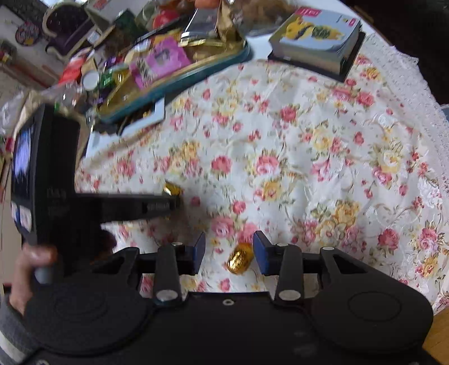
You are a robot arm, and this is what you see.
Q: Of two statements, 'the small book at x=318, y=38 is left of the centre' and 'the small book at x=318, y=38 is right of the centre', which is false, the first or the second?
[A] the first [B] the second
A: [A]
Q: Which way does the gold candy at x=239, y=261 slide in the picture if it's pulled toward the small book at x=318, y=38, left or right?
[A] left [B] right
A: [B]
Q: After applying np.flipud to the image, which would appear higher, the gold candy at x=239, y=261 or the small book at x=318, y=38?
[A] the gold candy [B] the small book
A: [A]
